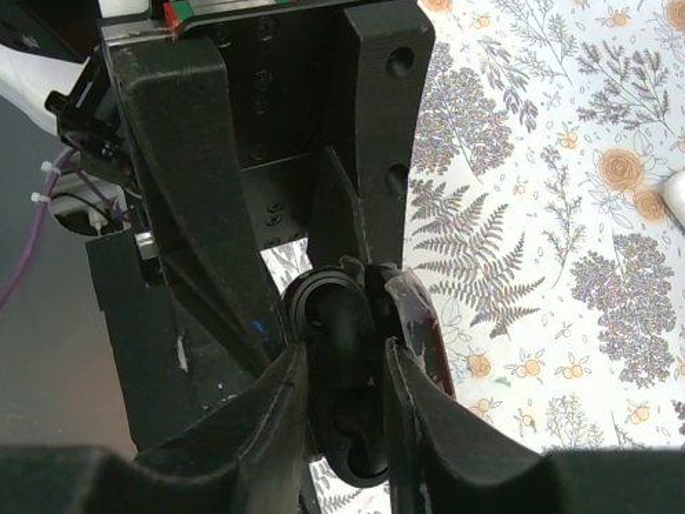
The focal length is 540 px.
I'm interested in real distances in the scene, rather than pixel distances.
spatial distance pixel (x=131, y=321) to pixel (x=37, y=226) = 12.4 cm
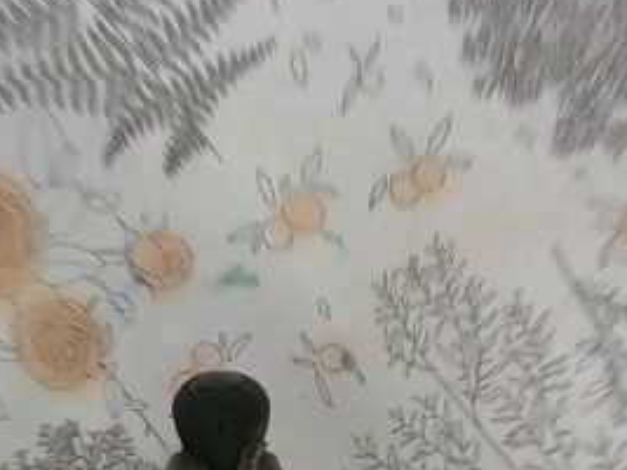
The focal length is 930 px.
spatial distance pixel (x=287, y=313) to pixel (x=520, y=139) = 8.1 cm
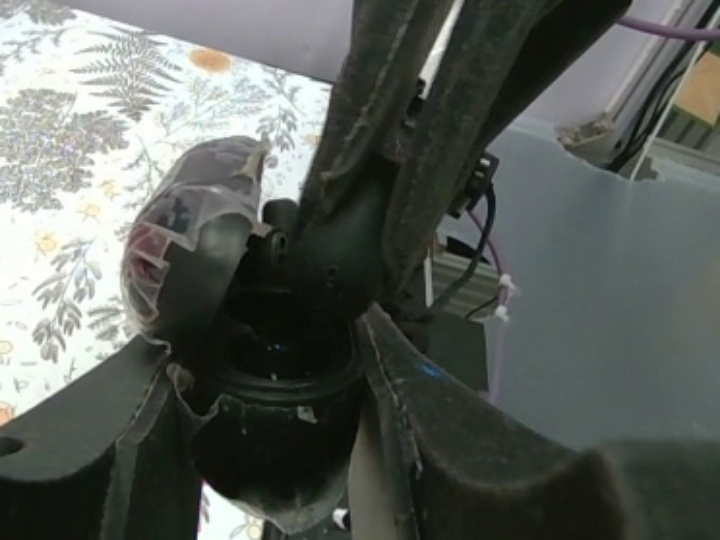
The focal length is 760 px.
spatial distance pixel (x=175, y=229) to pixel (x=434, y=167) = 3.4 cm
